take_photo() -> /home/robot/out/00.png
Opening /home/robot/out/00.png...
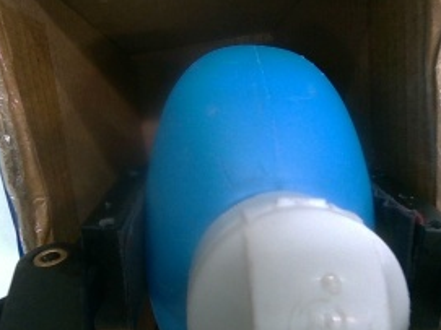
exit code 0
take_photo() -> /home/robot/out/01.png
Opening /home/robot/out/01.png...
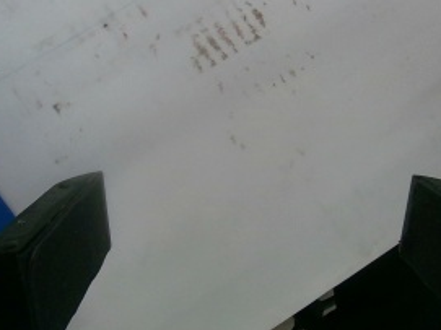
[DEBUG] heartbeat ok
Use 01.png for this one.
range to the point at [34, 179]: 279mm.
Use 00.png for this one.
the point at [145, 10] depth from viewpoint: 139mm.
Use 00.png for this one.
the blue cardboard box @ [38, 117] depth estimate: 83mm.
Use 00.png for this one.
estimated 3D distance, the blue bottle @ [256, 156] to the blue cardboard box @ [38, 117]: 52mm.
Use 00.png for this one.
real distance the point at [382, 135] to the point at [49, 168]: 81mm.
